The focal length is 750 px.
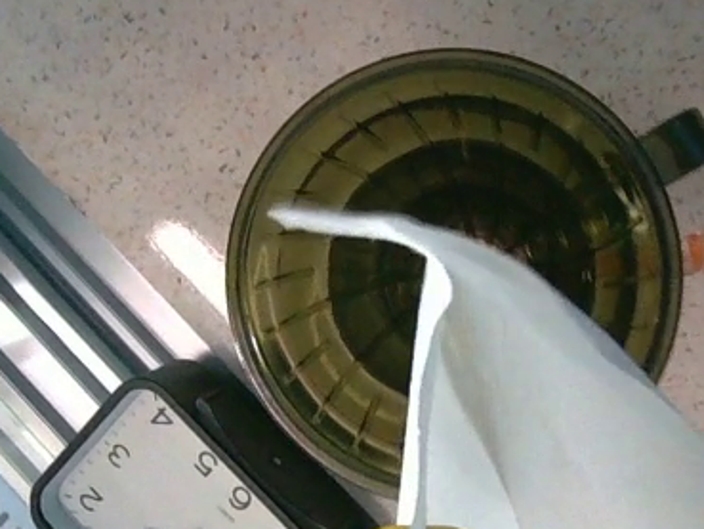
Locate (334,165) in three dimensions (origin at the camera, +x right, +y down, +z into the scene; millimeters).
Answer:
(-4, -25, 190)

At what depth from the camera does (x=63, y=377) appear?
391mm

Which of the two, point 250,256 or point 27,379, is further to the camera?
point 27,379

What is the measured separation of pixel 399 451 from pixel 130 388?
18.4 cm

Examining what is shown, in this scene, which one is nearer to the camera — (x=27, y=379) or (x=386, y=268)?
(x=386, y=268)

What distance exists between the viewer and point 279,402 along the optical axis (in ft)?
0.60

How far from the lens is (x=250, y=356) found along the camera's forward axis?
0.618 ft

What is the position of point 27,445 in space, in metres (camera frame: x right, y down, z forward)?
(-0.167, 0.094, 0.396)

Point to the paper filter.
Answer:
(563, 432)

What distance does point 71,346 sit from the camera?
389 millimetres

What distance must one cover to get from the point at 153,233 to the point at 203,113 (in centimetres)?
6.3

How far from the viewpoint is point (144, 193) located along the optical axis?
37.3cm

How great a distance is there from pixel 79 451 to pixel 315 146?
0.23 metres

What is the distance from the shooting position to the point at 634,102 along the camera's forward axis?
1.018 ft

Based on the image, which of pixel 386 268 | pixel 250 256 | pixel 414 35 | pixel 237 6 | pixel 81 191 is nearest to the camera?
pixel 250 256

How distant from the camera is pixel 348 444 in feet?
0.60

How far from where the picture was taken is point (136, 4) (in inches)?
14.53

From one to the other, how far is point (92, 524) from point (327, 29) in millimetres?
255
